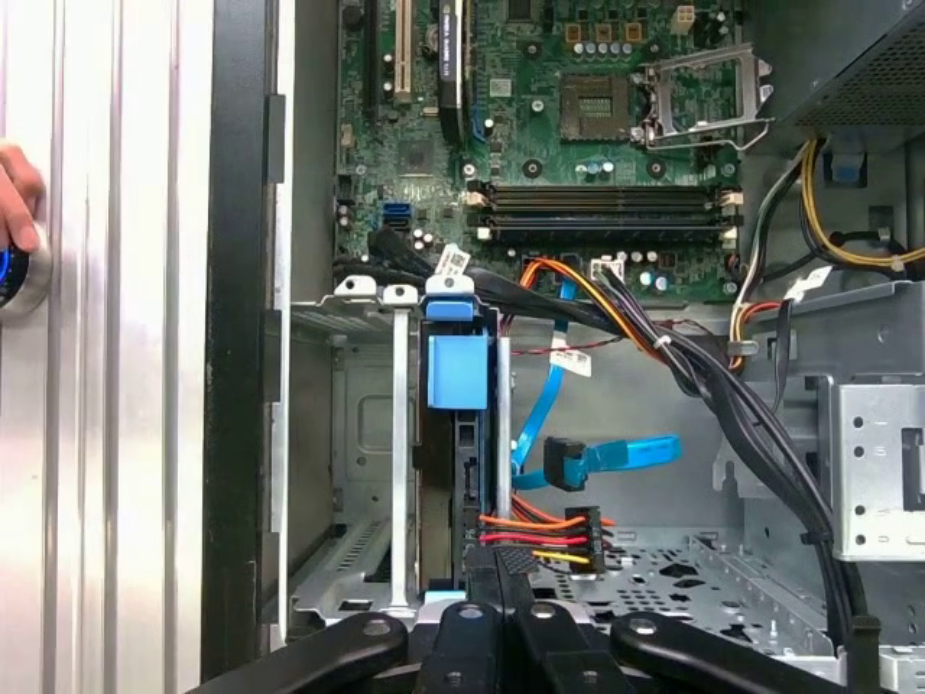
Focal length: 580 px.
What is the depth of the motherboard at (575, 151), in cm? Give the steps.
Real size ≈ 24.1 cm
Opposite edges: (338, 151), (736, 151)
Size in the image = 736 − 338 = 398 px
Depth = focal length × real size ÷ size in the image = 580 × 24.1 ÷ 398 = 35.1 cm
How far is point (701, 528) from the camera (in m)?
0.355
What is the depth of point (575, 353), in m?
0.303
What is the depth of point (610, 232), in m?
0.319
